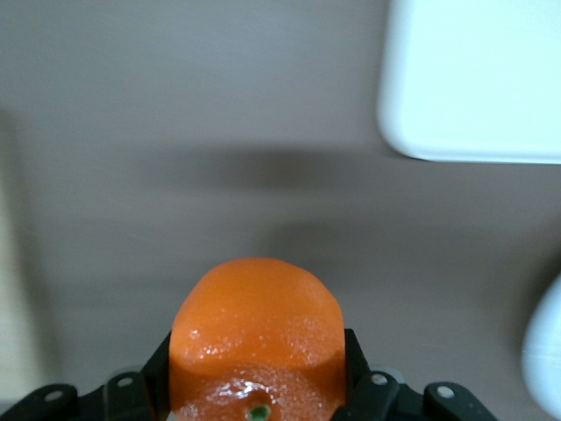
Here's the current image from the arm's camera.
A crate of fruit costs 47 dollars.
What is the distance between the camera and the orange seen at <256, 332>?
In this image, the depth of the orange seen at <256, 332> is roughly 116 millimetres.
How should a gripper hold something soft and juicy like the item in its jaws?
Grip it gently and evenly so the skin doesn't bruise or split.
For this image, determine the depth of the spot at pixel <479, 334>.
The range from the camera to the spot at pixel <479, 334> is 312 millimetres.
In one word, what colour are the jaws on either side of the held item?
Black
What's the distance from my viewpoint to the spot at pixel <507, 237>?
In camera coordinates, the spot at pixel <507, 237> has a depth of 283 millimetres.
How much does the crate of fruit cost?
47 dollars
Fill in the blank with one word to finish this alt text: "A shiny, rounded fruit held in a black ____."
Gripper
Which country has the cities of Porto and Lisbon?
Portugal
